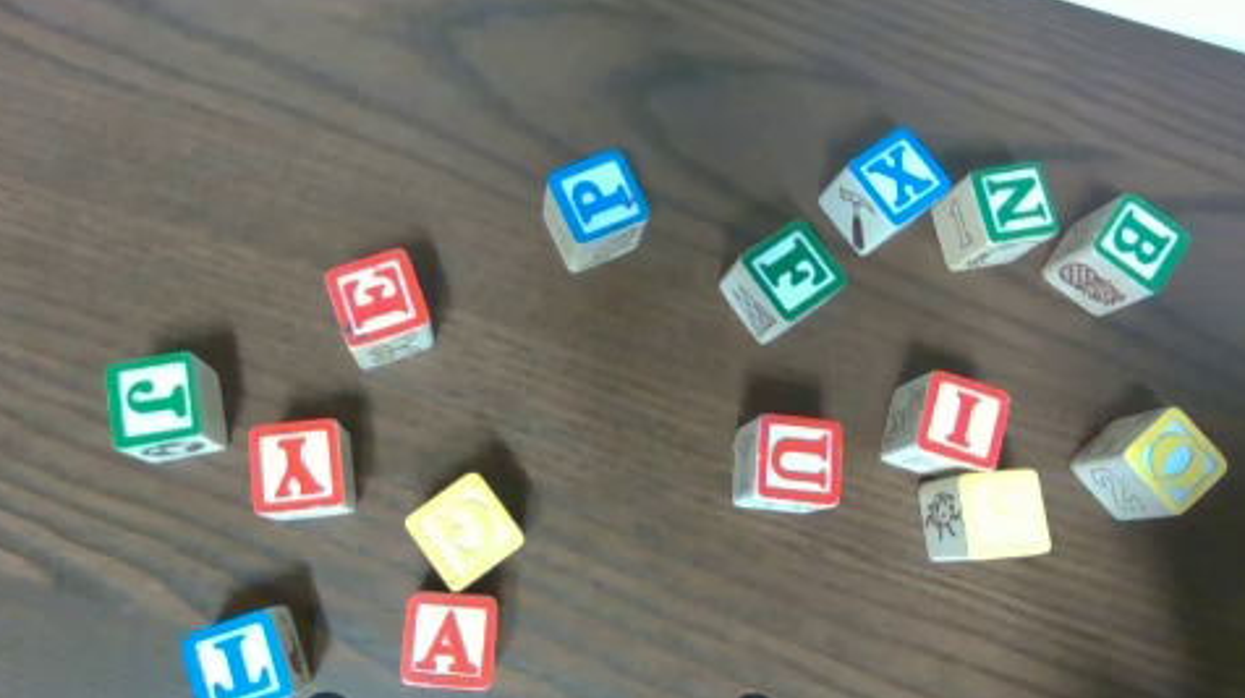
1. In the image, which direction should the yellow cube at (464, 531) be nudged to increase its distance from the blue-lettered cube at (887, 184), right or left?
left
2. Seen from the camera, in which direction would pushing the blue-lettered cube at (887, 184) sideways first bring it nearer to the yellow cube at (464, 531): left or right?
left
